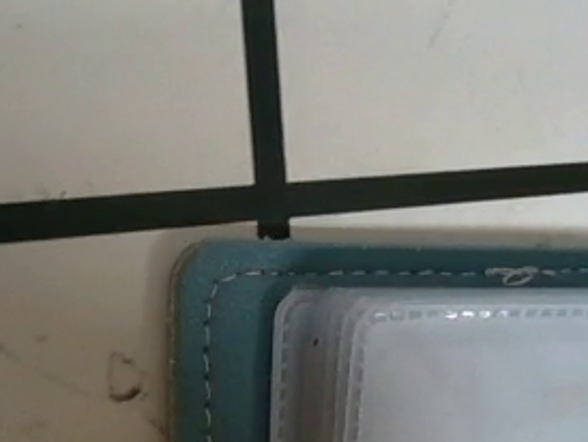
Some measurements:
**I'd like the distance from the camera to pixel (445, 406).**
0.093 meters.

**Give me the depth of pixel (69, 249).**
0.087 meters.

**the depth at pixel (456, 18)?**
0.105 meters.

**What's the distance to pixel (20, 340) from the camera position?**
0.085 meters.

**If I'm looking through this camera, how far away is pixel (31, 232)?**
0.086 meters.

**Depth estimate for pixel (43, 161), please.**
0.086 meters.

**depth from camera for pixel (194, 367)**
0.090 meters.

